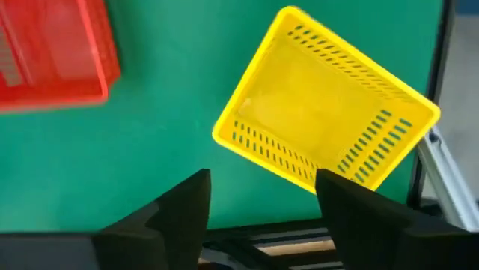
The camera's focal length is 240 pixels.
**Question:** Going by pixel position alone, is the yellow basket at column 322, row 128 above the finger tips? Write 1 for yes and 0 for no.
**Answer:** 1

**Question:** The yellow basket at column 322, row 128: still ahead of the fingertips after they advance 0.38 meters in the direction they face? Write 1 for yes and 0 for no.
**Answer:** 0

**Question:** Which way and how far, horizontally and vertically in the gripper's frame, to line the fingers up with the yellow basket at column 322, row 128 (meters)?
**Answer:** right by 0.082 meters, down by 0.030 meters

